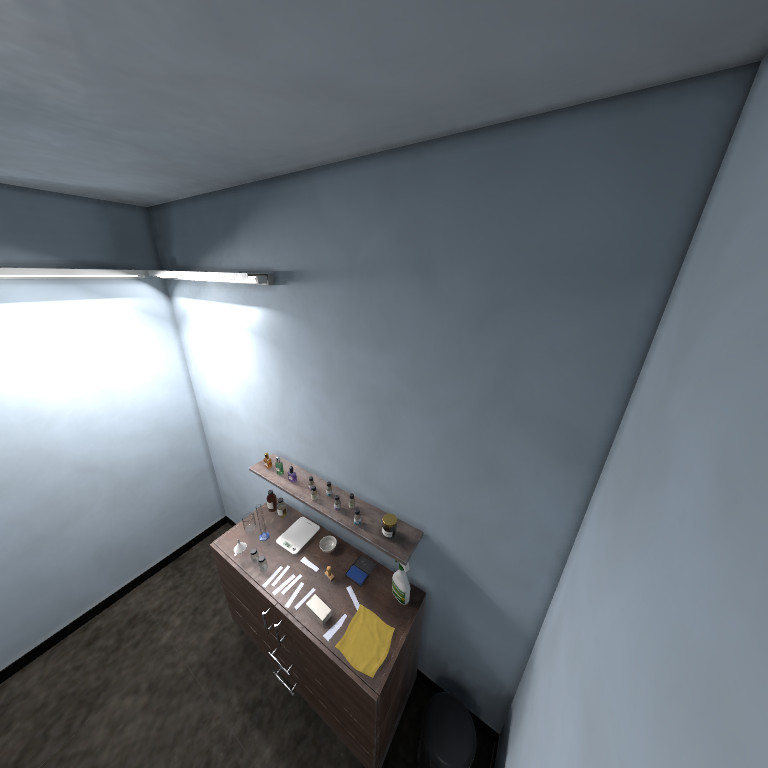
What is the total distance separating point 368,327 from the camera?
1.113m

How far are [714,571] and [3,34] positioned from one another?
4.234ft

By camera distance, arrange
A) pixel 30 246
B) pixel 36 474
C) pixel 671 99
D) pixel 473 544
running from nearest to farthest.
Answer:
pixel 671 99
pixel 473 544
pixel 30 246
pixel 36 474

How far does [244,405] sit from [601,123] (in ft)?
6.638

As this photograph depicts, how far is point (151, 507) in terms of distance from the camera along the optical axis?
214.8 cm

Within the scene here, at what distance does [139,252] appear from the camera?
1.770 m

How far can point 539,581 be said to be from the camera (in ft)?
3.434

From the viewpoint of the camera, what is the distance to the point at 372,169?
2.988ft

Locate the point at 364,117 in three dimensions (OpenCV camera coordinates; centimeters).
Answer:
(-4.9, -66.8, 68.9)

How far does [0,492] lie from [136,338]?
3.462ft

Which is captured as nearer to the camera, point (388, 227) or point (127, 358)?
point (388, 227)

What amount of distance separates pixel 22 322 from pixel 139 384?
0.607 metres

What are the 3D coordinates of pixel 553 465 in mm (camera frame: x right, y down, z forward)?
(547, 263, 888)

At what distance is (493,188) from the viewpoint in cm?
75.0

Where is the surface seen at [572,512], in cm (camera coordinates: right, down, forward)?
(61.7, 42.1, 90.1)

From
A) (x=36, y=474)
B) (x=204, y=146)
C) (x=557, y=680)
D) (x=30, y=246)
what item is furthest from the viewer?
(x=36, y=474)

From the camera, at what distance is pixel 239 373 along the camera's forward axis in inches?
69.42

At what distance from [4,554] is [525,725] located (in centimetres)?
272.6

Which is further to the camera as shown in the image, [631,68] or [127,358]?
[127,358]

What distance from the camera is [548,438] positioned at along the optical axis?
87.1 centimetres

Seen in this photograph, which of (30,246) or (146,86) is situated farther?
(30,246)

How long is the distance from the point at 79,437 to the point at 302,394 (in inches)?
59.47

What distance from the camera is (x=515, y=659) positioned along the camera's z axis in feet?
4.052
